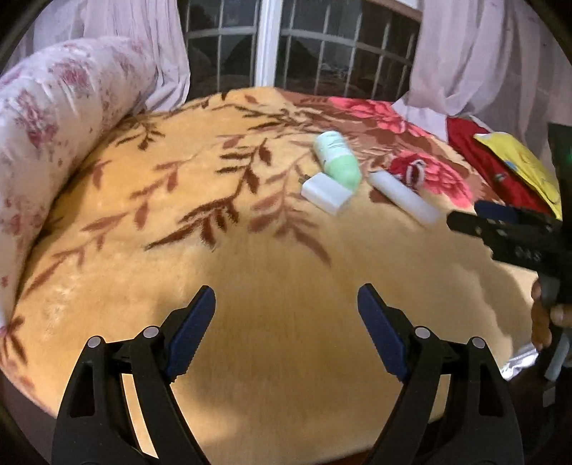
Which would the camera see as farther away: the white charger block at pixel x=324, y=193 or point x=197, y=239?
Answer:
The white charger block at pixel x=324, y=193.
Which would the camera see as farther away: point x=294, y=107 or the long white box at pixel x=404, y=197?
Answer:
Point x=294, y=107.
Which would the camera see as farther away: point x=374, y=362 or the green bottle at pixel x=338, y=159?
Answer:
The green bottle at pixel x=338, y=159.
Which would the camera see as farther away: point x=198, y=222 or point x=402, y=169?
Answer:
Point x=402, y=169.
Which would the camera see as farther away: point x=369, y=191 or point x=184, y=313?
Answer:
Point x=369, y=191.
